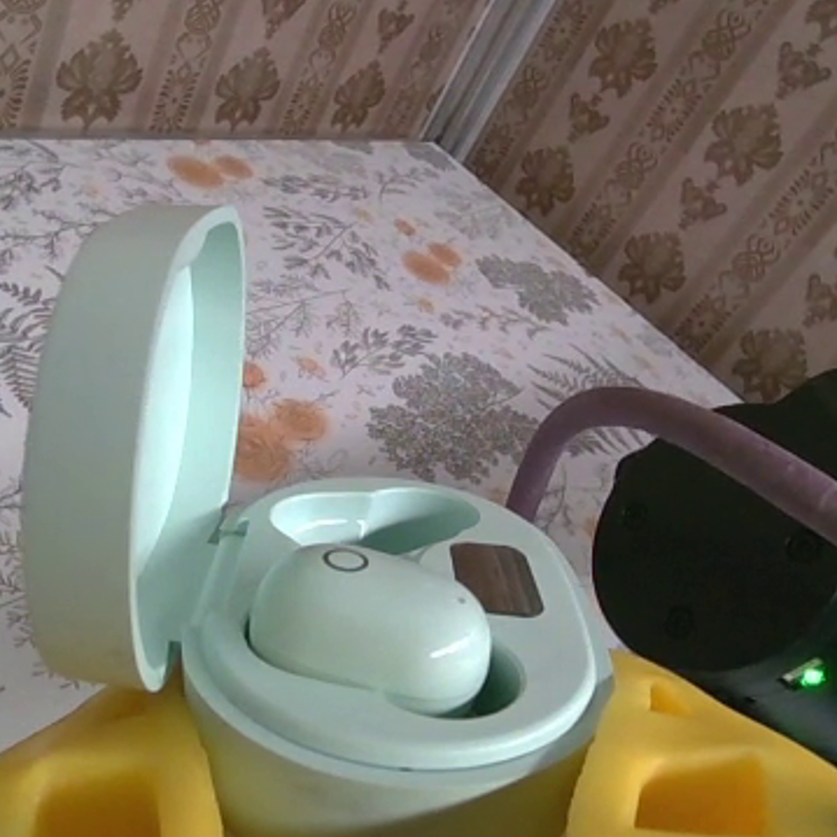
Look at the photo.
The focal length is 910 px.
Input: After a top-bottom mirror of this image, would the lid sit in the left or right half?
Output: left
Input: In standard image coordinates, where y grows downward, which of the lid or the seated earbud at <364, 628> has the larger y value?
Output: the seated earbud
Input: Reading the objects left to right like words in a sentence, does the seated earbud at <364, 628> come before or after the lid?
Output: after
